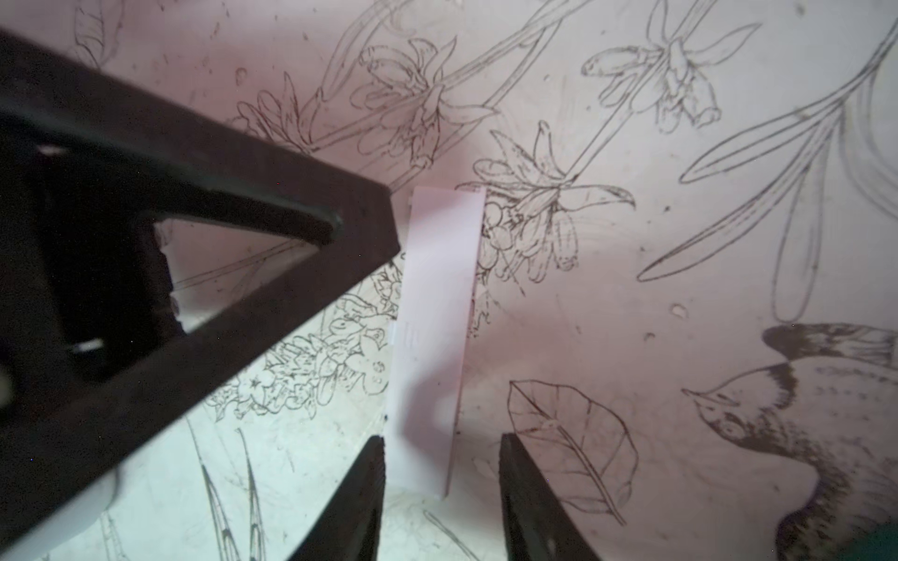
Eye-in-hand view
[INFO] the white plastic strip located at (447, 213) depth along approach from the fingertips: 4.2 cm.
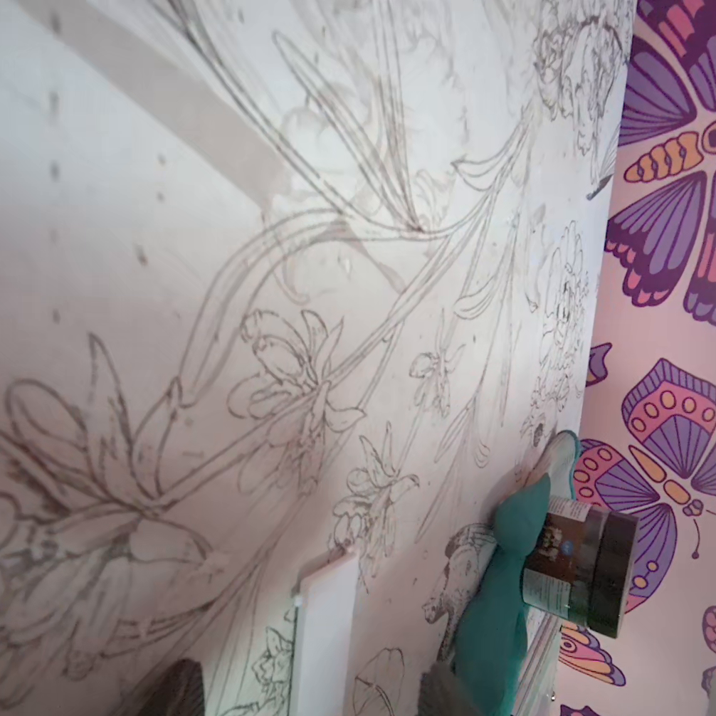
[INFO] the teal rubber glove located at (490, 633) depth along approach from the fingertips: 10.1 cm.
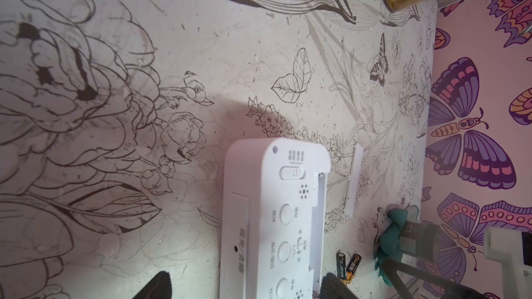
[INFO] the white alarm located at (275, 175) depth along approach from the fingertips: 4.3 cm.
